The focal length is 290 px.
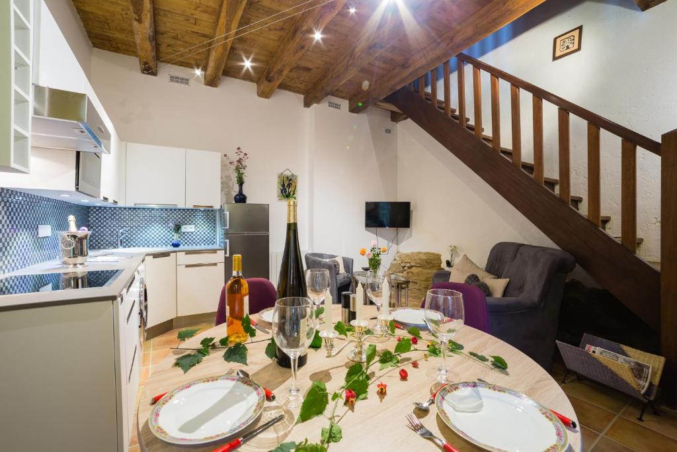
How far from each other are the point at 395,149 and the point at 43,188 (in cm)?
518

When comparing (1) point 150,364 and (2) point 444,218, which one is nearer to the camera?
(1) point 150,364

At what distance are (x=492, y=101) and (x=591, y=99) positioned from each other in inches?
42.2

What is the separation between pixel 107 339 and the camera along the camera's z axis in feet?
4.52

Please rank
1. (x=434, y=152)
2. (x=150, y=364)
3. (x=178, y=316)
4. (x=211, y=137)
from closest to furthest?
(x=150, y=364), (x=178, y=316), (x=211, y=137), (x=434, y=152)

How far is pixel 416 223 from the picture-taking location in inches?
211

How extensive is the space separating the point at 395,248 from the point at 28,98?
5.22 meters

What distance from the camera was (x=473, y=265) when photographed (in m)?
3.37

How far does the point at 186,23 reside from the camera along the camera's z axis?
3.16 m

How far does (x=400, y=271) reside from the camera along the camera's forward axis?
5.06 meters

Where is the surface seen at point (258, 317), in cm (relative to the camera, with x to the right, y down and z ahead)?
(-37, 42, 136)

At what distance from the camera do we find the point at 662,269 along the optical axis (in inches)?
78.2

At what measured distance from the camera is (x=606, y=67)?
305 centimetres

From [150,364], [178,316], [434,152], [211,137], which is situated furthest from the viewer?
[434,152]

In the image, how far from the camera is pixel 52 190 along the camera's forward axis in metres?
1.80

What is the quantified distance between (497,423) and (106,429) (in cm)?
168

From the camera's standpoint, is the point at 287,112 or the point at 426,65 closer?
the point at 426,65

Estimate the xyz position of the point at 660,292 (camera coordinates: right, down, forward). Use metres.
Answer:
(2.21, 0.46, 2.02)

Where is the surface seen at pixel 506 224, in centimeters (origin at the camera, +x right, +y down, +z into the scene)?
(221, -2, 387)

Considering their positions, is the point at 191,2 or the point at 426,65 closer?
the point at 191,2

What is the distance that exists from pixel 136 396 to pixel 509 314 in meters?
2.85

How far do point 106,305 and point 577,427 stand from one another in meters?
1.76

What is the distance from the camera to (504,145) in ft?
13.4
